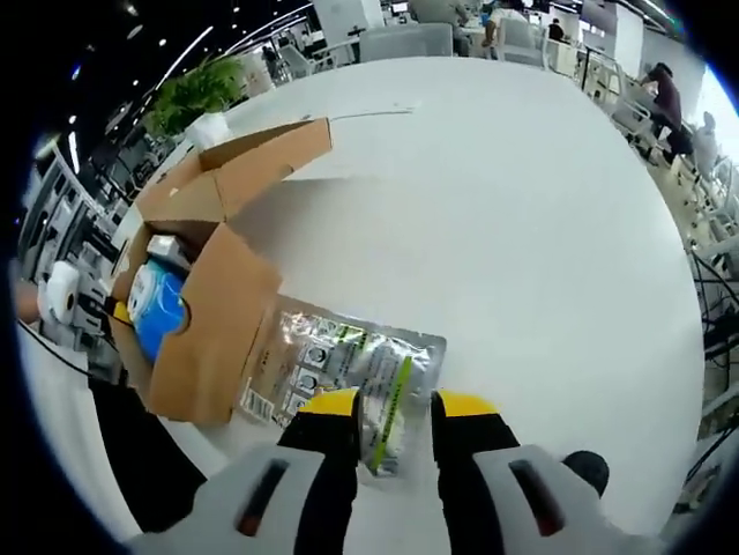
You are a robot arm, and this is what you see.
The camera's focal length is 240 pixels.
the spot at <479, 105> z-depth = 33.1 centimeters
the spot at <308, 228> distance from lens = 25.0 centimeters
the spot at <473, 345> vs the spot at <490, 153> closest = the spot at <473, 345>
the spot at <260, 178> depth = 16.2 centimeters
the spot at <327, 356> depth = 17.8 centimeters
